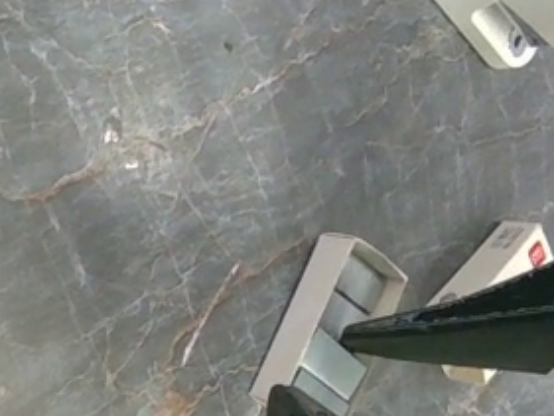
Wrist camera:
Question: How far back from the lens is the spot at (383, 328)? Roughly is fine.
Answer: 248 millimetres

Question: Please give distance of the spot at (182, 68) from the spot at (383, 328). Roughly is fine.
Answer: 91 millimetres

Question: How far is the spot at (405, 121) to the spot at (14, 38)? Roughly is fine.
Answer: 142 millimetres

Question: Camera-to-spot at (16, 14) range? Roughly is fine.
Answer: 196 millimetres

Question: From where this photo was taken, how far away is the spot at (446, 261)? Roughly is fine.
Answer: 314 millimetres

